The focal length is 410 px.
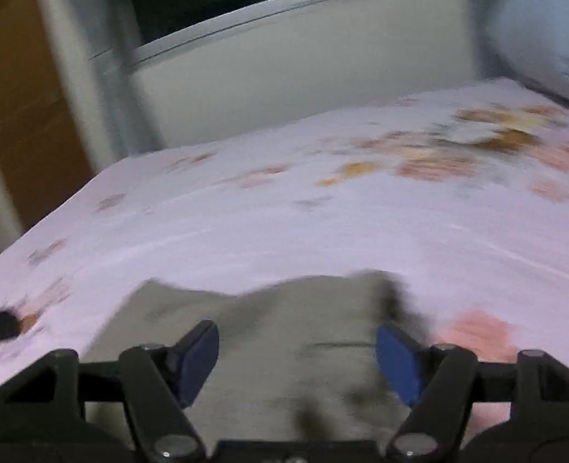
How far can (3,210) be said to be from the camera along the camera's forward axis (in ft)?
7.363

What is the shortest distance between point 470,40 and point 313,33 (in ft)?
2.228

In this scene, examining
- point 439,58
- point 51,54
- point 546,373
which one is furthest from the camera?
point 51,54

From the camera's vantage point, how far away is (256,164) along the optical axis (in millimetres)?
894

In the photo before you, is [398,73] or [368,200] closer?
[368,200]

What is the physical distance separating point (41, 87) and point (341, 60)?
5.170ft

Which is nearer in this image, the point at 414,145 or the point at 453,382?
the point at 453,382

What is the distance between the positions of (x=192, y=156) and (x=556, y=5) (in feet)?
3.589

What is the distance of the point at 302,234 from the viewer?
516 mm

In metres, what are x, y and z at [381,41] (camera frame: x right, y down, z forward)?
(0.402, -0.799, 1.541)

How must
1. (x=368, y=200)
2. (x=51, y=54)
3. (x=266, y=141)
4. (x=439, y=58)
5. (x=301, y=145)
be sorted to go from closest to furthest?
1. (x=368, y=200)
2. (x=301, y=145)
3. (x=266, y=141)
4. (x=439, y=58)
5. (x=51, y=54)

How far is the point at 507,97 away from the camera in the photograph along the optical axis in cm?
89.8

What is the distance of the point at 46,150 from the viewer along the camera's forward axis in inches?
78.16

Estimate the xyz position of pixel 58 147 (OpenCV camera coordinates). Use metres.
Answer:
(-1.252, -0.462, 1.964)

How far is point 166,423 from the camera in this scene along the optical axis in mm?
63

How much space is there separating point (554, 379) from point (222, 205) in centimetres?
66.1

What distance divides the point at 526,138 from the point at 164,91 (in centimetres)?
162.2

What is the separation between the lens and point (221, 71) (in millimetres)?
1707

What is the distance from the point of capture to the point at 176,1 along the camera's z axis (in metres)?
1.651

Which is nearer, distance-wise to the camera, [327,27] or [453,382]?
[453,382]

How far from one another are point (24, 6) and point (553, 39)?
2344 mm

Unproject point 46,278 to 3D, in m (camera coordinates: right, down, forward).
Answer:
(-0.456, 0.088, 0.678)

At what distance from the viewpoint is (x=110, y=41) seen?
5.221 ft
